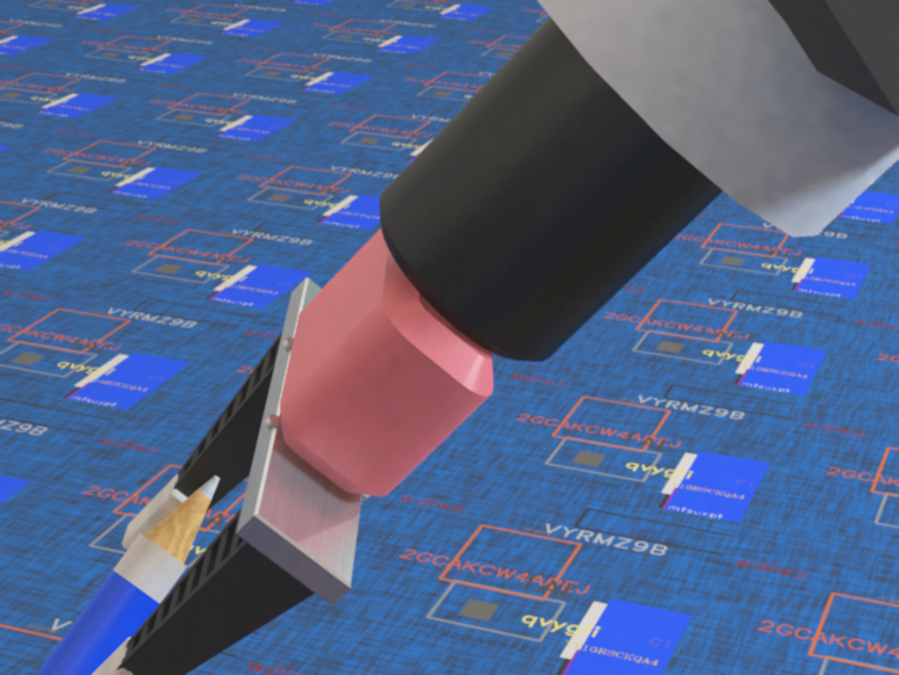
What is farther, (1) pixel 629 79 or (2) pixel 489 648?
(2) pixel 489 648

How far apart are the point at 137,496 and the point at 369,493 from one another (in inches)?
36.81

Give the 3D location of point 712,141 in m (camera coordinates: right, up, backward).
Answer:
(0.044, 0.033, -0.312)

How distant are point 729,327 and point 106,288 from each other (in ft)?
1.765

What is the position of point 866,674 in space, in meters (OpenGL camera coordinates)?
(0.239, -0.193, -1.080)

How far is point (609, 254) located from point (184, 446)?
102.9 cm

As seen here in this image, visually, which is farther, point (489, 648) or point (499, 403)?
point (499, 403)

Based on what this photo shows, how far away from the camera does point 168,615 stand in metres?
0.356

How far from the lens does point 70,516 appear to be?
4.068 feet

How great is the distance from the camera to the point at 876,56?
0.277 m

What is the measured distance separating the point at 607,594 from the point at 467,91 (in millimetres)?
1238

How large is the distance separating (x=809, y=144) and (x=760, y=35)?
2.2cm

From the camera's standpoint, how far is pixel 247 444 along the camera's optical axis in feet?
1.375

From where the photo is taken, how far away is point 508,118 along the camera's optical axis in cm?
34.0

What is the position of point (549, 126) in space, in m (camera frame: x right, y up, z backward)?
(0.018, 0.038, -0.335)

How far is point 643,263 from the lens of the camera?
35.2 cm

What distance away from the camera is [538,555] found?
1.205m

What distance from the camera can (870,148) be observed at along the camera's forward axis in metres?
0.322

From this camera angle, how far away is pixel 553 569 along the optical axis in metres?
1.187

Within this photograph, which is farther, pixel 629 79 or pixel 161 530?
pixel 161 530

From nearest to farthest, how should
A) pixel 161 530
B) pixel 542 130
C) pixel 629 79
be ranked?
pixel 629 79 → pixel 542 130 → pixel 161 530

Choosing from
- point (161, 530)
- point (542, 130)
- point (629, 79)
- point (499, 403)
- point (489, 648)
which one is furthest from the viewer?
point (499, 403)
